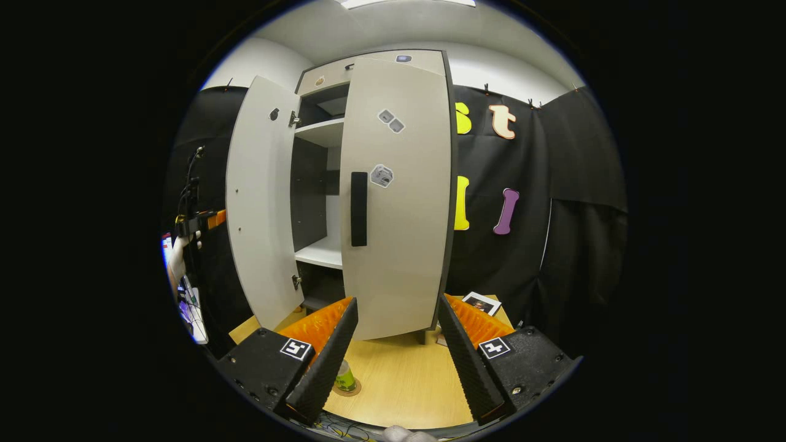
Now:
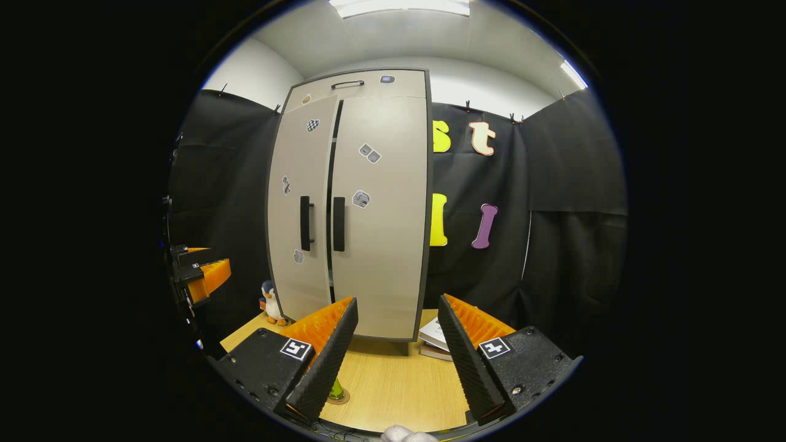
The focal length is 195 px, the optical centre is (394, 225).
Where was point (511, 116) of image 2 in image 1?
[529, 102]
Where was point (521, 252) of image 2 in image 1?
[541, 240]
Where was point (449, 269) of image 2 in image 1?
[471, 254]
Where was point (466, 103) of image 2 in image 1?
[485, 86]
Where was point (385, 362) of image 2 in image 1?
[400, 351]
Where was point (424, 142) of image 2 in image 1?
[446, 120]
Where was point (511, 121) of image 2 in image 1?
[530, 107]
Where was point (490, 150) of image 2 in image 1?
[511, 133]
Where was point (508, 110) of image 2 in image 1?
[526, 96]
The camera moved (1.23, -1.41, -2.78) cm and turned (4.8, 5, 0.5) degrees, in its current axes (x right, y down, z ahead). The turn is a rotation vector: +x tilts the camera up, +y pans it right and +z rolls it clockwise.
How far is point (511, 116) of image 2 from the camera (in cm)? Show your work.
Match in image 1: (529, 102)
Lens distortion: too large to triangulate
Depth by eye: about 97.5 cm
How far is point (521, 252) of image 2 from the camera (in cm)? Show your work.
Match in image 1: (541, 240)
Lens distortion: too large to triangulate
Depth by eye: about 101.4 cm
